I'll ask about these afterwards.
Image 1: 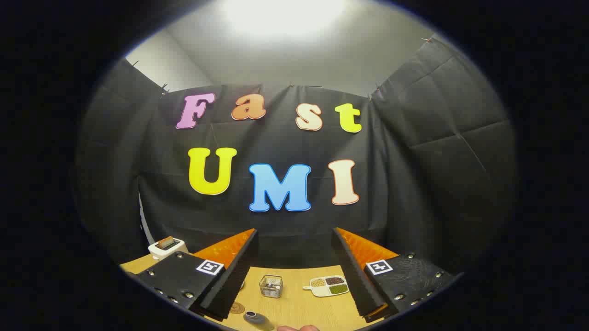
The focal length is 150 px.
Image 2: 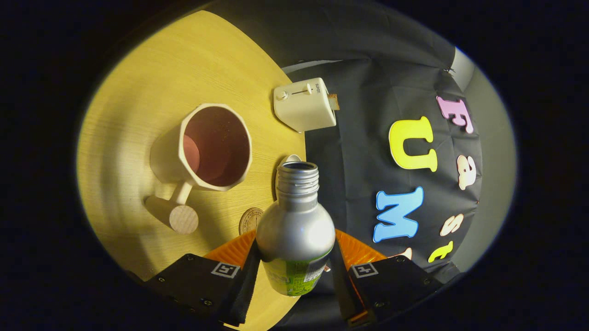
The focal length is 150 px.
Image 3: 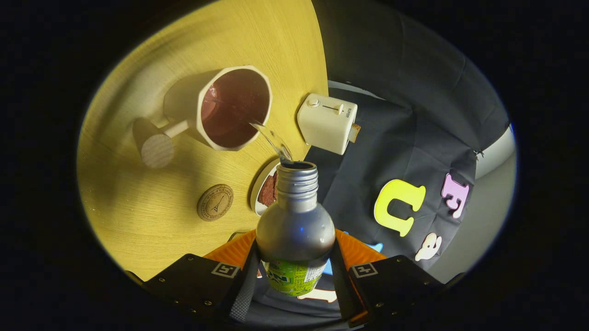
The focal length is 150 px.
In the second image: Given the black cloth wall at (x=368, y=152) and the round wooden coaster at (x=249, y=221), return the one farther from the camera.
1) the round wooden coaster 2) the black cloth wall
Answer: 2)
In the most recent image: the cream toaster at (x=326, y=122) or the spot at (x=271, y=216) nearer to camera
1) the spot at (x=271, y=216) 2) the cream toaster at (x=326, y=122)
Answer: 1)
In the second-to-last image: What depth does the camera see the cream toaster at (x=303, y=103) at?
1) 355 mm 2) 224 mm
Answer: 1)
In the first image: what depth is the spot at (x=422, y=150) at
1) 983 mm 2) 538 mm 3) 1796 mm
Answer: 2)
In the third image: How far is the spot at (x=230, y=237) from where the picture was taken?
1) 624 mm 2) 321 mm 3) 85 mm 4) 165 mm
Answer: 2)
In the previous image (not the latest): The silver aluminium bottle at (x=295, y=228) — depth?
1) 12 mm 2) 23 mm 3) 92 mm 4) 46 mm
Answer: 3)
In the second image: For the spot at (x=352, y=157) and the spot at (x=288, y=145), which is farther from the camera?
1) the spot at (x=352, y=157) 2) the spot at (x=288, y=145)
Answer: 1)
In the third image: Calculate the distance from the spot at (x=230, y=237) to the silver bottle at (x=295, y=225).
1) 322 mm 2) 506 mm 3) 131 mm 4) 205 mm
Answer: 1)
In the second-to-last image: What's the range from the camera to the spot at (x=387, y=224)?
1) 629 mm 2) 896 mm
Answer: 1)
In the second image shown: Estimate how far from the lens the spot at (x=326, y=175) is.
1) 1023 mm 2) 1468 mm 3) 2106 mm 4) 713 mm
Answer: 4)
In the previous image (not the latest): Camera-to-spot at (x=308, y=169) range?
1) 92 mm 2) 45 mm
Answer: 1)
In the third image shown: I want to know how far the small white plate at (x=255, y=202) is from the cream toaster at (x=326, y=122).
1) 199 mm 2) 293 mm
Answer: 2)
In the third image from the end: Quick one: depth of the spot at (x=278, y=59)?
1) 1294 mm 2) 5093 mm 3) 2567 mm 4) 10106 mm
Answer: 1)
